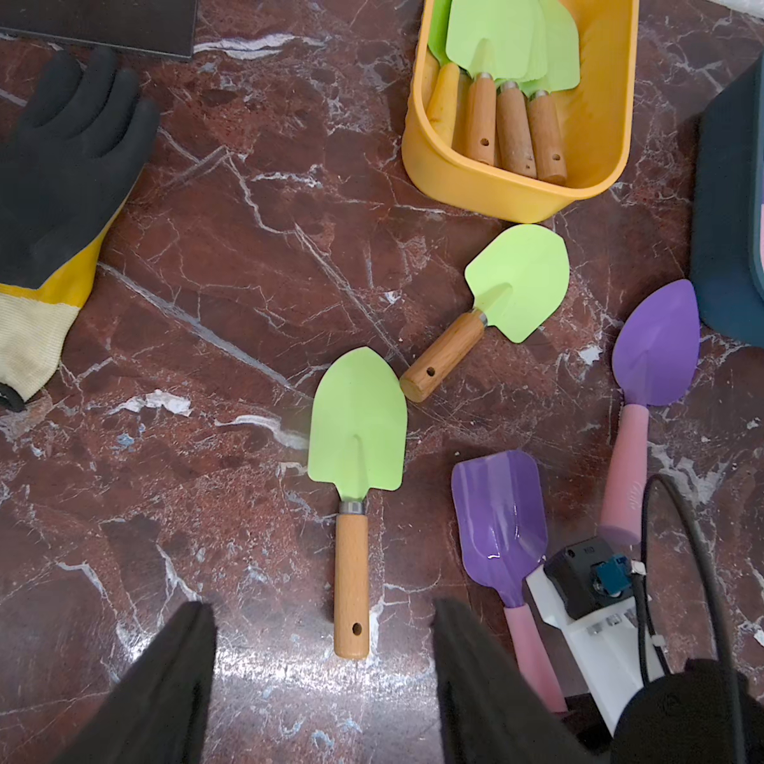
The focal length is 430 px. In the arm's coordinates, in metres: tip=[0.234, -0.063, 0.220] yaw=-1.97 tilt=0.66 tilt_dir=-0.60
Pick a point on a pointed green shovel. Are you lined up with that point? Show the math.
Pointed green shovel: at (355, 449)
Spot straight below the gripper: (274, 513)
Error right in the picture ~ 0.057 m
Error up in the picture ~ 0.042 m
Picture right, in the arm's axes = (cos(yaw), sin(yaw)) = (cos(-1.97), sin(-1.97)) = (-0.389, -0.921)
Picture up, in the arm's axes = (-sin(yaw), cos(yaw)) = (0.921, -0.389)
Move = error right * picture right + error up * picture up = 0.057 * (-0.389, -0.921) + 0.042 * (0.921, -0.389) = (0.017, -0.069) m
Target = tip + move = (0.234, -0.063) + (0.017, -0.069) = (0.251, -0.132) m
Length of the move = sqrt(0.017**2 + (-0.069)**2) = 0.071 m
Lined up (within 0.02 m)? 0.071 >= 0.02, so no
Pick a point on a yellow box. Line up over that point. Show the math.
Yellow box: at (453, 179)
Spot straight below the gripper: (274, 513)
Error right in the picture ~ 0.121 m
Error up in the picture ~ 0.222 m
Picture right, in the arm's axes = (cos(yaw), sin(yaw)) = (cos(-1.97), sin(-1.97)) = (-0.389, -0.921)
Picture up, in the arm's axes = (-sin(yaw), cos(yaw)) = (0.921, -0.389)
Move = error right * picture right + error up * picture up = 0.121 * (-0.389, -0.921) + 0.222 * (0.921, -0.389) = (0.157, -0.198) m
Target = tip + move = (0.234, -0.063) + (0.157, -0.198) = (0.391, -0.261) m
Length of the move = sqrt(0.157**2 + (-0.198)**2) = 0.253 m
Lined up already (within 0.02 m)? 0.253 >= 0.02, so no
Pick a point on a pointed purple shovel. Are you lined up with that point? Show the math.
Pointed purple shovel: at (661, 332)
Spot straight below the gripper: (274, 513)
Error right in the picture ~ 0.318 m
Error up in the picture ~ 0.133 m
Picture right, in the arm's axes = (cos(yaw), sin(yaw)) = (cos(-1.97), sin(-1.97)) = (-0.389, -0.921)
Picture up, in the arm's axes = (-sin(yaw), cos(yaw)) = (0.921, -0.389)
Move = error right * picture right + error up * picture up = 0.318 * (-0.389, -0.921) + 0.133 * (0.921, -0.389) = (-0.001, -0.345) m
Target = tip + move = (0.234, -0.063) + (-0.001, -0.345) = (0.233, -0.408) m
Length of the move = sqrt((-0.001)**2 + (-0.345)**2) = 0.345 m
Lined up (within 0.02 m)? 0.345 >= 0.02, so no
